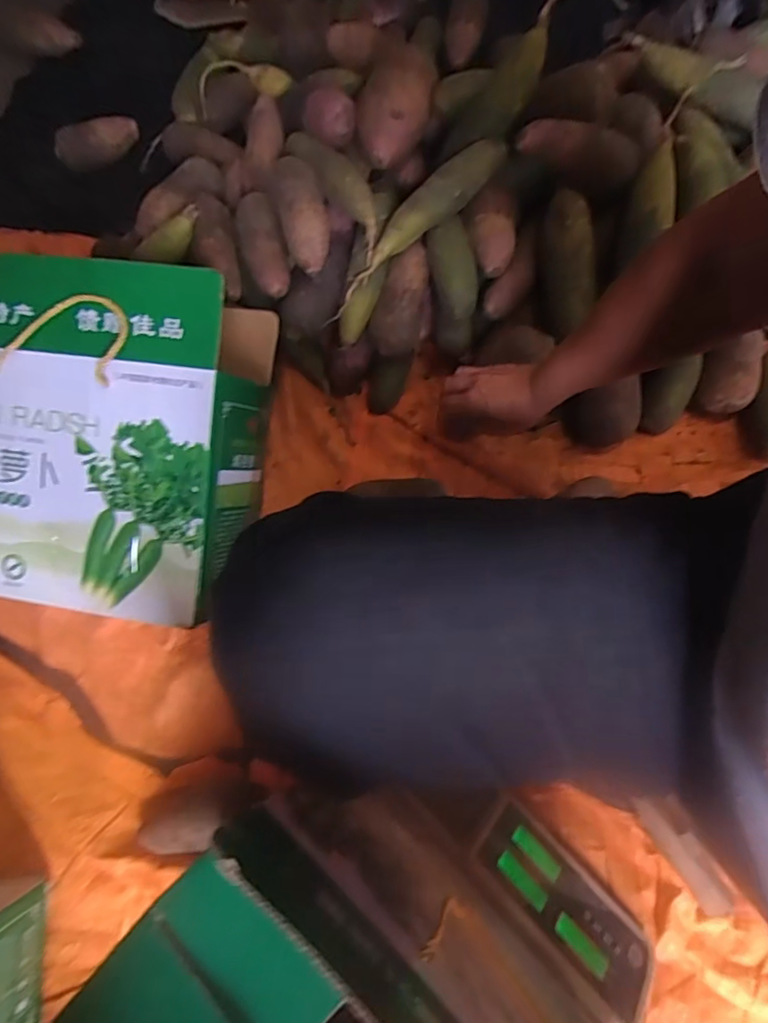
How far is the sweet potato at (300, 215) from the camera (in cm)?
68.1
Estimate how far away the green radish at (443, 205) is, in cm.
67.7
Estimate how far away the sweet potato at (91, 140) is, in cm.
91.1
